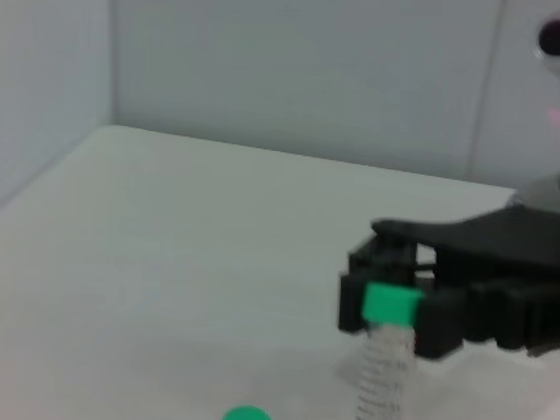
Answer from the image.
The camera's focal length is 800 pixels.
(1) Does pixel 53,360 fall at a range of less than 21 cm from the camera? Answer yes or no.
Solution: No
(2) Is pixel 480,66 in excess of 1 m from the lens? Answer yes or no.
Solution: No
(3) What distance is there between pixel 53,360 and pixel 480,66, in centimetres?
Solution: Roughly 47 cm
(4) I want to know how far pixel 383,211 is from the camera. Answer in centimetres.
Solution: Roughly 72 cm
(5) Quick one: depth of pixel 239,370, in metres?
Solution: Roughly 0.51 m
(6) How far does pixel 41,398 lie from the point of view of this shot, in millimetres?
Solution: Roughly 470 mm
